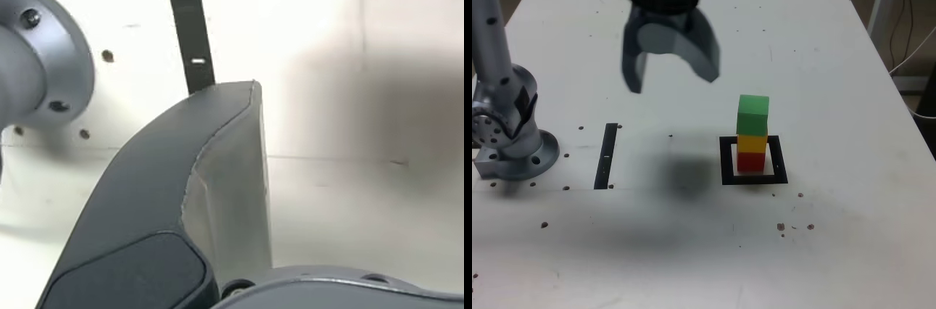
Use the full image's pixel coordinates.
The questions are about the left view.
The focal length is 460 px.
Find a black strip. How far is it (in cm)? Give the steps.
Pixel: (184, 6)
Edge pixels: (171, 8), (201, 2)
Apparent size = √((201 - 171)² + (8 - 2)²) = 31 px
True size ≈ 1.9 cm
Distance = focal length × true size / apparent size = 460 × 1.9 / 31 = 28.2 cm
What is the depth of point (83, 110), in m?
0.321
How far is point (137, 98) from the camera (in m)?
0.312
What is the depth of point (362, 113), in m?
0.279
